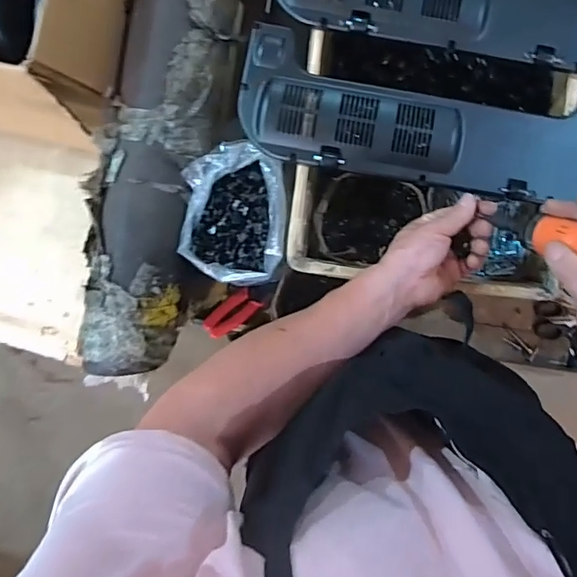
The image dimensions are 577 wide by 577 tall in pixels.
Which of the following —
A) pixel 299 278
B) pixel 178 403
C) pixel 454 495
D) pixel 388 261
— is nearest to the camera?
pixel 454 495

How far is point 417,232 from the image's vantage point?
52.3 centimetres

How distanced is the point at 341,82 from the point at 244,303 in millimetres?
402

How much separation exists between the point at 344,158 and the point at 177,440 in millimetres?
359

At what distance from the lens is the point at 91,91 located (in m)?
0.614

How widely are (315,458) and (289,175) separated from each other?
1.175 feet

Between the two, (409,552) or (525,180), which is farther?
(525,180)

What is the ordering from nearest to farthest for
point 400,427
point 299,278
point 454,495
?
point 454,495 → point 400,427 → point 299,278

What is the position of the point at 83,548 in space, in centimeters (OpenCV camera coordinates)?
(-10.5, 13.4, 30.9)

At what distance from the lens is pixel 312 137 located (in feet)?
1.913

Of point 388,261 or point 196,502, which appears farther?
point 388,261

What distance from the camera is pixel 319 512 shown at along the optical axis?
0.996ft

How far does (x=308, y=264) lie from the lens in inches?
24.67

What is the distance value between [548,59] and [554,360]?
49.9cm

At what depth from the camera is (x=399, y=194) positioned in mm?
723

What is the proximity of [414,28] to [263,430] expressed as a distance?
48.2 cm

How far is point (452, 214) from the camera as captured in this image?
0.530 metres

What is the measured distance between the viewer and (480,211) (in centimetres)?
53.0

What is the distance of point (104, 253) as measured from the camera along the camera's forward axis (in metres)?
0.653

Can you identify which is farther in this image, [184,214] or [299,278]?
[299,278]

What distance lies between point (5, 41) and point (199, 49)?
0.683 ft

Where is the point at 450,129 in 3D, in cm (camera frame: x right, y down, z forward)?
(19.7, -19.3, 55.4)

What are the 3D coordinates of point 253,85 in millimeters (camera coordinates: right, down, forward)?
(-44, -252, 589)
